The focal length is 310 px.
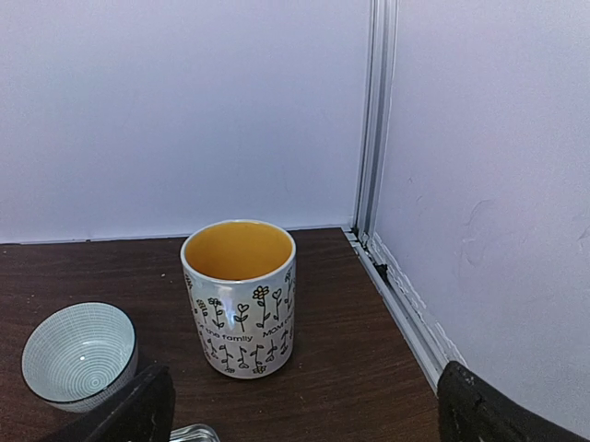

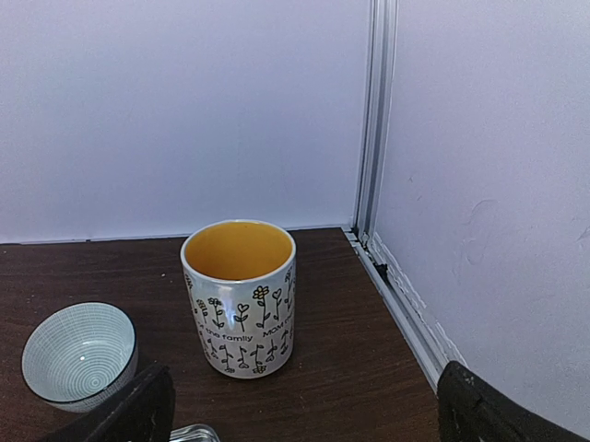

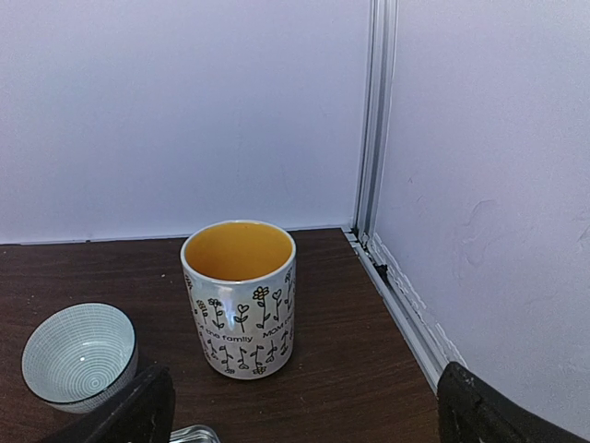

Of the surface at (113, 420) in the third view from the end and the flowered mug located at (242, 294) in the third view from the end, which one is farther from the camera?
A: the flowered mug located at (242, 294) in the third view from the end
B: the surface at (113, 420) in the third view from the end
A: the flowered mug located at (242, 294) in the third view from the end
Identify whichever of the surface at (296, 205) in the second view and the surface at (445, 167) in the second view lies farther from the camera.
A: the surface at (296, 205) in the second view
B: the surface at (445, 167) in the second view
A: the surface at (296, 205) in the second view
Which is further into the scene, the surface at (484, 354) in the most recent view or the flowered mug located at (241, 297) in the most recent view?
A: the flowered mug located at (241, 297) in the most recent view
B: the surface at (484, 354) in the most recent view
B: the surface at (484, 354) in the most recent view
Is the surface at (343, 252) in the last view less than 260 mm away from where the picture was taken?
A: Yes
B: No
B: No
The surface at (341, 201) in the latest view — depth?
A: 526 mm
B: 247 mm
A: 526 mm
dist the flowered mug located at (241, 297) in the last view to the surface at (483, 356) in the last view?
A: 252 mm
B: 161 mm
A: 252 mm
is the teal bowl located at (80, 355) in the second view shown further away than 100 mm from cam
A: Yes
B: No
A: Yes
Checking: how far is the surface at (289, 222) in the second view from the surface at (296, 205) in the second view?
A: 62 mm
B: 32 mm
B: 32 mm
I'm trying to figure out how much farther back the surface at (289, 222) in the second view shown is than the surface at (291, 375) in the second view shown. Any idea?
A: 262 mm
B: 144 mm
A: 262 mm
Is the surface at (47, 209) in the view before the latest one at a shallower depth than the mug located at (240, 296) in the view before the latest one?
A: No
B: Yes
A: No
